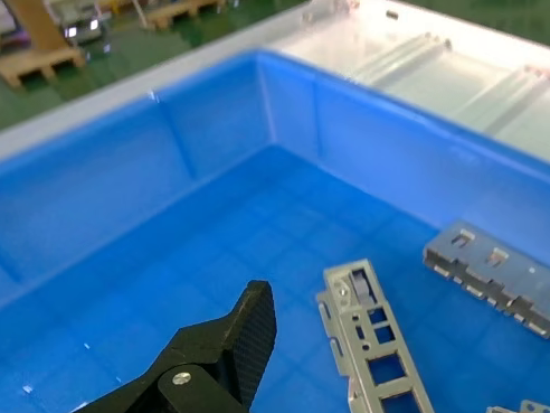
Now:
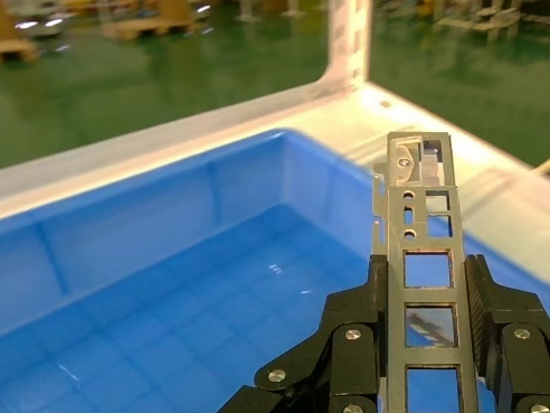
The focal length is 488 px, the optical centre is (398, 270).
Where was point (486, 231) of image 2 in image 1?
[527, 139]
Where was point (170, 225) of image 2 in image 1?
[131, 186]
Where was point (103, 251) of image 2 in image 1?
[51, 226]
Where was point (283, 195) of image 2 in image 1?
[270, 135]
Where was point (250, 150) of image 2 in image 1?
[213, 81]
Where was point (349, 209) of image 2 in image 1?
[342, 135]
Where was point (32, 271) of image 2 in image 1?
out of view
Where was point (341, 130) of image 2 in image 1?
[343, 53]
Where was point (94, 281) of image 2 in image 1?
[51, 263]
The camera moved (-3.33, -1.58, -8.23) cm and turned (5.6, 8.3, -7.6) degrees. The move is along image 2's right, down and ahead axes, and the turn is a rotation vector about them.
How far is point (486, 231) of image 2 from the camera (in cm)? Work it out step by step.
In image 1: (527, 139)
Lens distortion: small
With the camera's turn undone = (527, 139) rotated by (-5.6, -8.3, 7.6) degrees = (464, 205)
Shift in y = 205 - 231 = -26 px
Pixels from centre = 205 - 270 = -65 px
Depth = (focal length · move down - pixels from centre · move ahead) / shift = (488 · (-1.58) - (-65) · (-8.23)) / (-26) = (-771.04 - 534.95) / (-26) = -1305.99 / (-26) = 50.2 cm
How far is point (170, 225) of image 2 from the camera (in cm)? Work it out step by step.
In image 1: (131, 186)
Lens distortion: small
With the camera's turn undone = (131, 186) rotated by (-5.6, -8.3, 7.6) degrees = (48, 187)
Shift in x = 48 - 170 = -122 px
Pixels from centre = 48 - 398 = -350 px
Depth = (focal length · move right - pixels from centre · move ahead) / shift = (488 · (-3.33) - (-350) · (-8.23)) / (-122) = (-1625.04 - 2880.5) / (-122) = -4505.54 / (-122) = 36.9 cm
